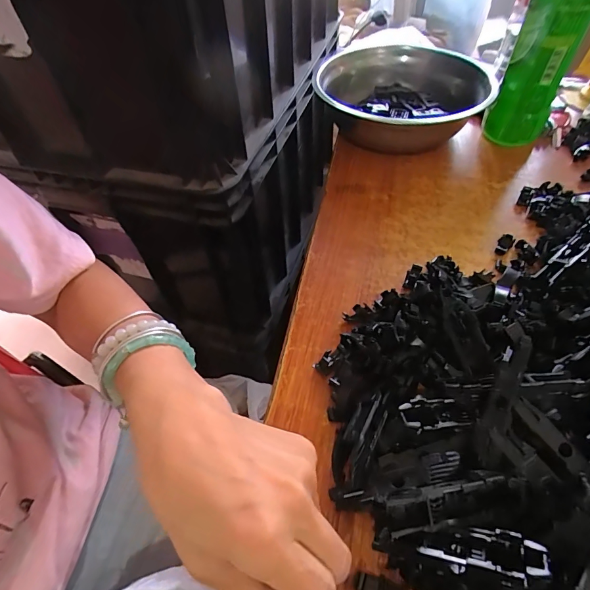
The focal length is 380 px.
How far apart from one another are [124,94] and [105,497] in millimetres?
368

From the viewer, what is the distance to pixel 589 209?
0.34 metres

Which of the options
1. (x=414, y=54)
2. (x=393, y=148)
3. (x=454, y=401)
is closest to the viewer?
(x=454, y=401)

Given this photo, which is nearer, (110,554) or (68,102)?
(110,554)

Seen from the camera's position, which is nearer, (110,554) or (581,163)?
(110,554)

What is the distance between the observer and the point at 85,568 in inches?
11.94

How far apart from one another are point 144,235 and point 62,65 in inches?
7.38

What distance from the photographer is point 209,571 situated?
0.17 metres

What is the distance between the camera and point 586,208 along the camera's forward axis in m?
0.34

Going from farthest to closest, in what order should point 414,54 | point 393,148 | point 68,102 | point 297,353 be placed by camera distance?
point 414,54
point 393,148
point 68,102
point 297,353

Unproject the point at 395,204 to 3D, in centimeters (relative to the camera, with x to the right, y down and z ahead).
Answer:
(10.3, -9.4, 39.4)

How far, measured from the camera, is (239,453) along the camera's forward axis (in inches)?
6.96

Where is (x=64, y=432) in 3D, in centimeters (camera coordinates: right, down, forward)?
(-20.2, 12.0, 33.4)

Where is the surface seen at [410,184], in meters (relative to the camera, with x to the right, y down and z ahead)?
(0.124, -0.119, 0.411)

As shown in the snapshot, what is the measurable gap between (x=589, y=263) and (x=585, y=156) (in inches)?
8.06

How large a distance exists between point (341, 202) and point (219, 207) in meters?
0.13

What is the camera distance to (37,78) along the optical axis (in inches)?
14.36

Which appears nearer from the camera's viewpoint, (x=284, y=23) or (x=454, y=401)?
(x=454, y=401)

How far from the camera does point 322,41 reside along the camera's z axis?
63.5 centimetres

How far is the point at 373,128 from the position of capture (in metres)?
0.40

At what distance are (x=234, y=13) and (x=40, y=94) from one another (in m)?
0.22

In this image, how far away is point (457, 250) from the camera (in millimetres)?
345

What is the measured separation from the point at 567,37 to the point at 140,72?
391 millimetres
